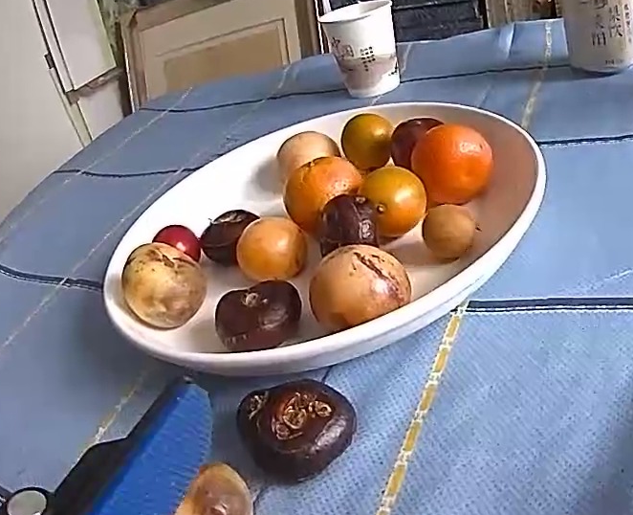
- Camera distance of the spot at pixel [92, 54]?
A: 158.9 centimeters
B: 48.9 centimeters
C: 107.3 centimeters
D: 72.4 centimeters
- A
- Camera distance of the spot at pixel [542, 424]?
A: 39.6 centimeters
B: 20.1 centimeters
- B
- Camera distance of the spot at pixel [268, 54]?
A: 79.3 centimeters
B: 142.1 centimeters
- B
